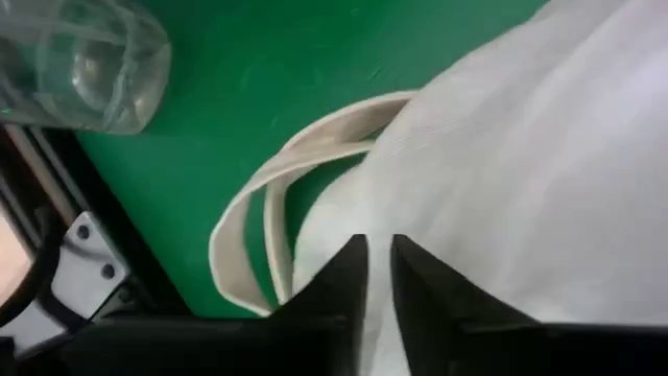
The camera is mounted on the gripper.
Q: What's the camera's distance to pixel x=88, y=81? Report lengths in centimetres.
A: 17.1 centimetres.
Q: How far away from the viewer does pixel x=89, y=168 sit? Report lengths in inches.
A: 8.8 inches.
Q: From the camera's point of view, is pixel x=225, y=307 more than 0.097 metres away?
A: Yep.
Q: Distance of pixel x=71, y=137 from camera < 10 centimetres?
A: Nope.
